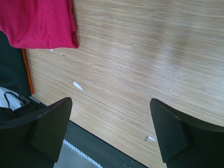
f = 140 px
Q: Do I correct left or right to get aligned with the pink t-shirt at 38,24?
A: left
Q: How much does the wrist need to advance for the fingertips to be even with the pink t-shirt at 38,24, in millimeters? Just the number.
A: 240
